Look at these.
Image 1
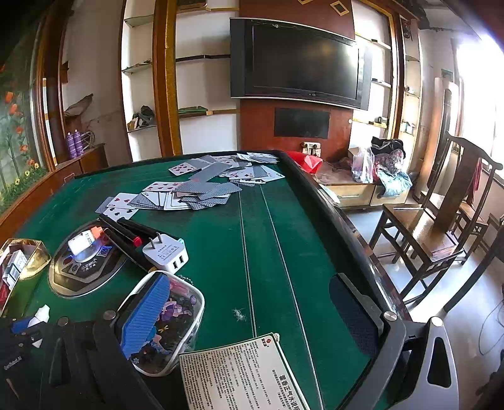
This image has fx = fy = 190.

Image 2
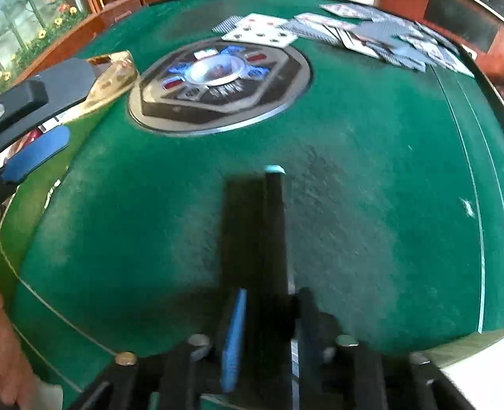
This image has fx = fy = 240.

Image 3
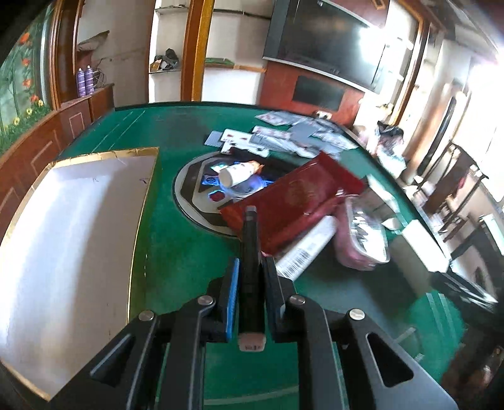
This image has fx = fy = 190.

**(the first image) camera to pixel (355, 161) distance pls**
139.6 cm

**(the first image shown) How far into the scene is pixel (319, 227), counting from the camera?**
28.6 cm

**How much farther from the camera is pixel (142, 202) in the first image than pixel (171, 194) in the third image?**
10.5 cm

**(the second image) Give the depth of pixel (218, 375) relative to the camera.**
6.1 cm

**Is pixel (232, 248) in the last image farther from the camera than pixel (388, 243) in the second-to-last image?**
yes

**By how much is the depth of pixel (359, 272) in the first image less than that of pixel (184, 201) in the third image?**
3.6 cm

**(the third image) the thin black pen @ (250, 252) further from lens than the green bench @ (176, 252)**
no

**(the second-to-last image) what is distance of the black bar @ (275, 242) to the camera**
12.1 cm

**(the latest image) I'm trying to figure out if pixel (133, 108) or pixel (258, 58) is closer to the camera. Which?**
pixel (133, 108)

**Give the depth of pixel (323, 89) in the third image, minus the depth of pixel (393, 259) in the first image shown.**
35.2 cm

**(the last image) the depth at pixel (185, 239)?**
19.9 cm

